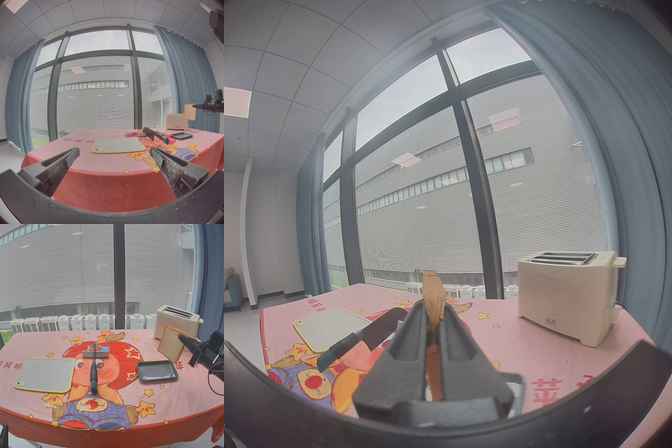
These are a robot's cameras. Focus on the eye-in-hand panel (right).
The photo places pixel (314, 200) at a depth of 5.3 ft.
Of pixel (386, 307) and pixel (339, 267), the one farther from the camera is pixel (339, 267).
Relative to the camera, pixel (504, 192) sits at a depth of 2.6 ft.
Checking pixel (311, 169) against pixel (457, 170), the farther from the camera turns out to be pixel (311, 169).
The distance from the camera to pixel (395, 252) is 4.1 ft.
